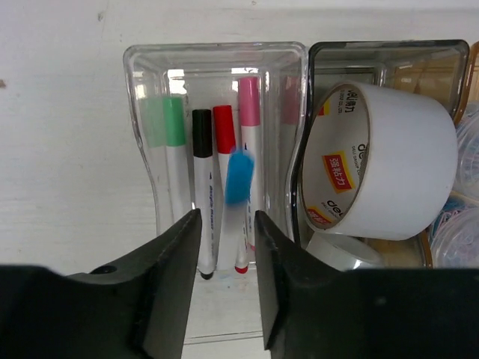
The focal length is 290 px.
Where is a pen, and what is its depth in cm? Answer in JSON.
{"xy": [202, 116], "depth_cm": 18.3}
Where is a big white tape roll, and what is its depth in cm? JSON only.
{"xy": [379, 162], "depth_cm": 12.8}
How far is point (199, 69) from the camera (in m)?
0.185
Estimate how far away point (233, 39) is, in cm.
18.3
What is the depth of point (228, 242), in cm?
21.5
